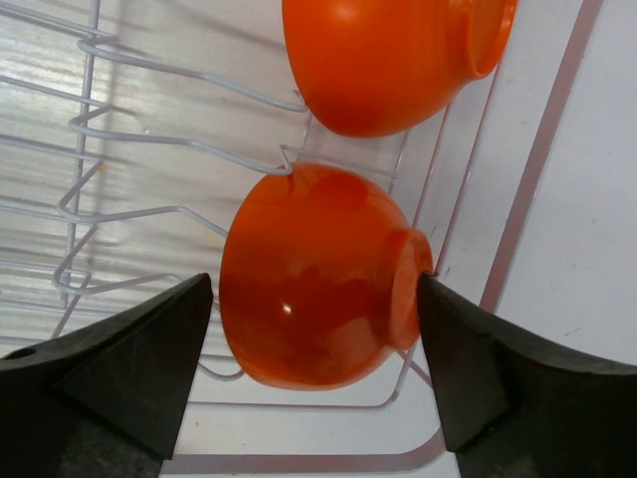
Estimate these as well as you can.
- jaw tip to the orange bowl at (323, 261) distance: 11 mm
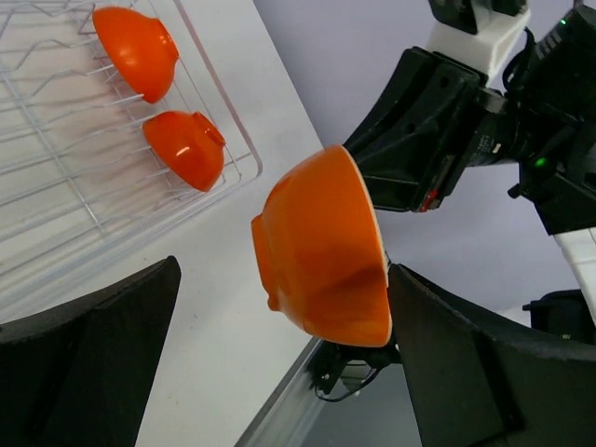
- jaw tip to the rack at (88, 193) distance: 370 mm
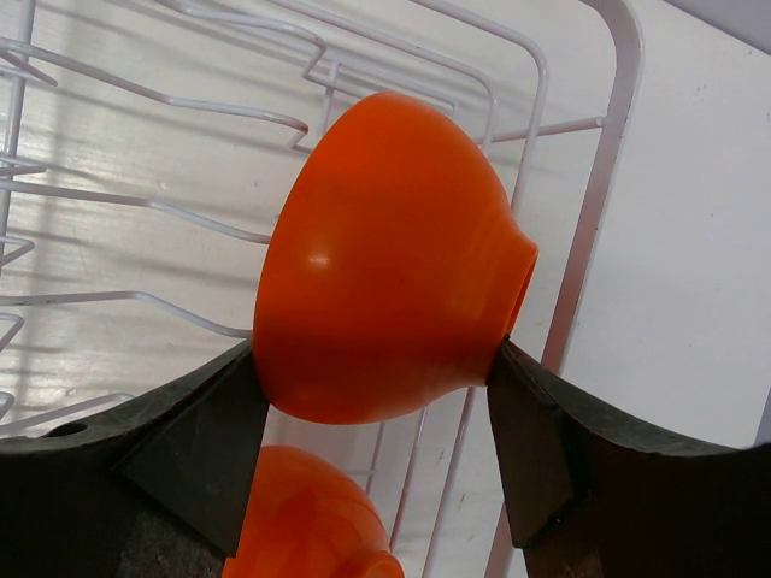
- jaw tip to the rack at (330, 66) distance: 147 mm
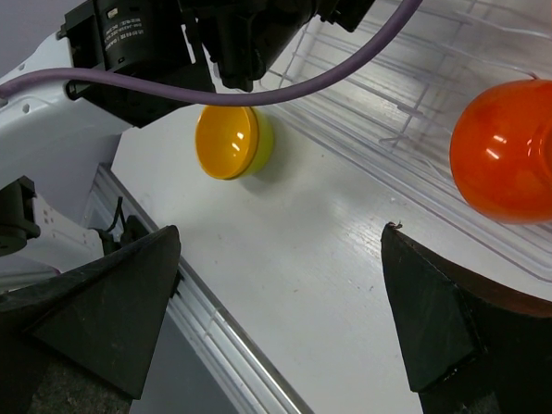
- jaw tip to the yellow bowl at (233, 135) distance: 388 mm
